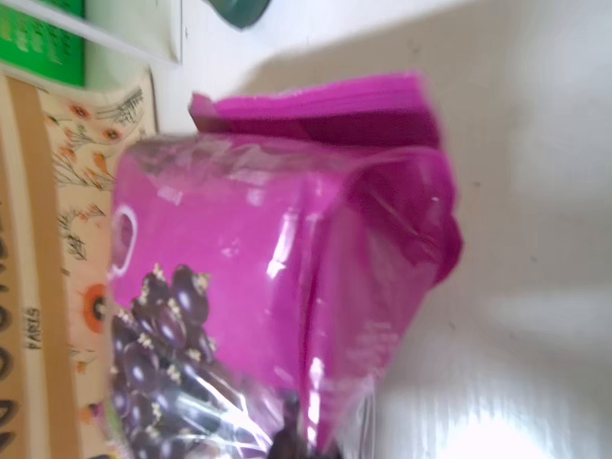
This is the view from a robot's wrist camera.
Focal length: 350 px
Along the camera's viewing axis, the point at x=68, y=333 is 20 centimeters out.
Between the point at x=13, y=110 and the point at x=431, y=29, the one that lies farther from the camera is the point at x=13, y=110.
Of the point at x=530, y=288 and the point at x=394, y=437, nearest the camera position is the point at x=530, y=288.
